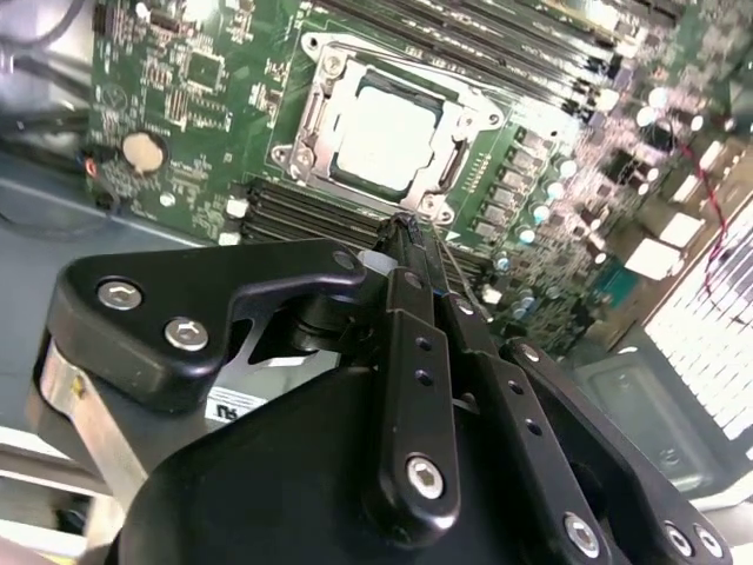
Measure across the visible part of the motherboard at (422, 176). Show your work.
True span ≈ 32.2 cm
Endpoints: (104, 176), (721, 176)
Apparent span = 721 - 104 = 617 px
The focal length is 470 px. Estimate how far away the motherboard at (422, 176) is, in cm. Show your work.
Depth = focal length · true span / apparent span = 470 · 32.2 / 617 = 24.5 cm
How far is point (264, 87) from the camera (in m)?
0.23
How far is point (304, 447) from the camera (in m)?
0.07
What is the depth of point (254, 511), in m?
0.06
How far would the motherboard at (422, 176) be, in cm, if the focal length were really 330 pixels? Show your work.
Depth = focal length · true span / apparent span = 330 · 32.2 / 617 = 17.2 cm
